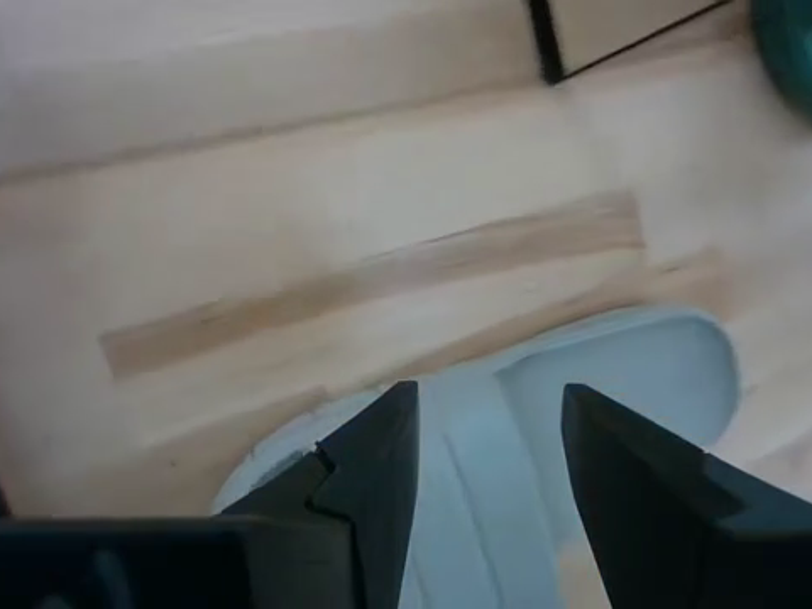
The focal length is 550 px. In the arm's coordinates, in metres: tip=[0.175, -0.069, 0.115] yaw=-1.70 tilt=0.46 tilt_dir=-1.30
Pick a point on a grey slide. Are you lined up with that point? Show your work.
Grey slide: at (650, 354)
Going straight down, the gripper lands at: (340, 307)
Gap right in the picture ≈ 0.138 m
Gap up in the picture ≈ -0.027 m
Picture right, in the arm's axes = (cos(yaw), sin(yaw)) = (cos(-1.70), sin(-1.70)) = (-0.129, -0.992)
Picture up, in the arm's axes = (-sin(yaw), cos(yaw)) = (0.992, -0.129)
Move = gap right × picture right + gap up × picture up = 0.138 × (-0.129, -0.992) + (-0.027) × (0.992, -0.129) = (-0.045, -0.133) m
Target = tip + move = (0.175, -0.069) + (-0.045, -0.133) = (0.130, -0.202) m
Length of the move = √((-0.045)² + (-0.133)²) = 0.140 m
Lined up (within 0.02 m)? 0.140 ≥ 0.02, so no
